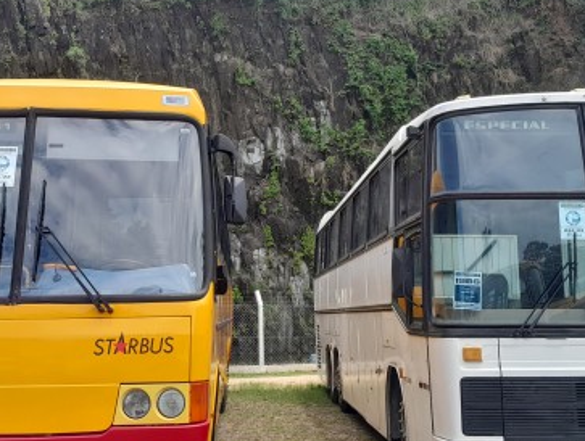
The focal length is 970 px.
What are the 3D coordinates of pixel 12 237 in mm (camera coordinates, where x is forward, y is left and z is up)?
(6454, 1865, -112)

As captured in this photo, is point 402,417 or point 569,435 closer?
point 569,435

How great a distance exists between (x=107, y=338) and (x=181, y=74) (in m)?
25.2

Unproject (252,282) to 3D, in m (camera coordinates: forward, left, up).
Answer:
(28.52, 1.18, -1.81)

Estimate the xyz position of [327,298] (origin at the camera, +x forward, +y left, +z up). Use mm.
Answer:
(16037, -581, -1280)

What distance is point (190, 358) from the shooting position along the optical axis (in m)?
6.32

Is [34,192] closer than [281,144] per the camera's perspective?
Yes

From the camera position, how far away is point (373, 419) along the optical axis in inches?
440

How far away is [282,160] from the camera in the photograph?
1185 inches

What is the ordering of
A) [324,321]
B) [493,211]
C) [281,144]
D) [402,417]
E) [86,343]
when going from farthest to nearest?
[281,144] → [324,321] → [402,417] → [493,211] → [86,343]

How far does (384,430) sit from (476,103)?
4002 mm

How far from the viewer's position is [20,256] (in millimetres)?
6424

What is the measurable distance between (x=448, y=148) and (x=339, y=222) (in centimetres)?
720

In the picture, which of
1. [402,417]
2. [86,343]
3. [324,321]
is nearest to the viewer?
[86,343]

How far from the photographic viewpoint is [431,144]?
7780 mm

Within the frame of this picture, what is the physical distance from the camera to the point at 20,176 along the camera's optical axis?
661 centimetres

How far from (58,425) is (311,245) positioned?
75.8 feet

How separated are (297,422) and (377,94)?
64.8ft

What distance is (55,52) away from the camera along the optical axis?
98.0ft

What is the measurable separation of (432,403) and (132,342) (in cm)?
256

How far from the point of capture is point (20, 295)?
20.8ft

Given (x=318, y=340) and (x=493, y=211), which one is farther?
(x=318, y=340)

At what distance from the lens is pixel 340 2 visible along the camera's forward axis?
1356 inches
